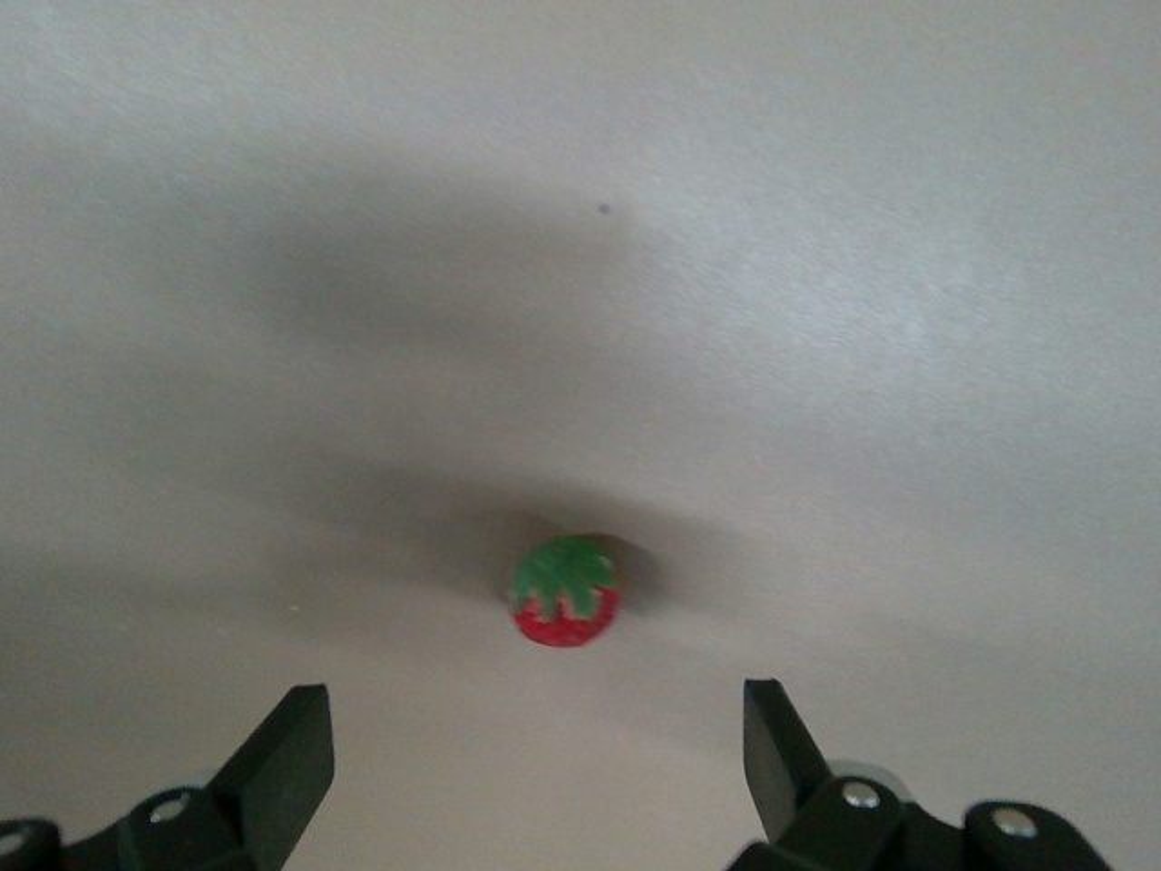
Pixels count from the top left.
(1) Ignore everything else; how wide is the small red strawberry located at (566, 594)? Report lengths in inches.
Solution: About 1 inch
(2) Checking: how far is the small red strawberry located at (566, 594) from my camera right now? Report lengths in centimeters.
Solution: About 19 centimeters
